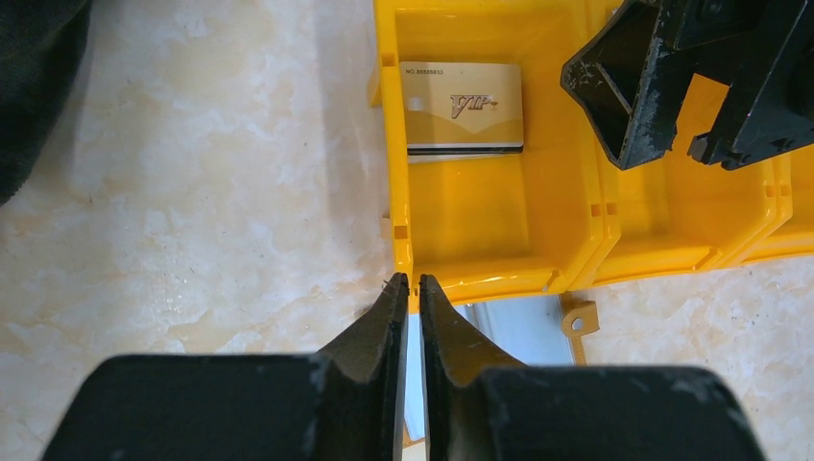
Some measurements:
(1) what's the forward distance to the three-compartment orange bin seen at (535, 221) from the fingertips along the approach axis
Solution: 0.116 metres
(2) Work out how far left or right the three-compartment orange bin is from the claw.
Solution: right by 0.087 metres
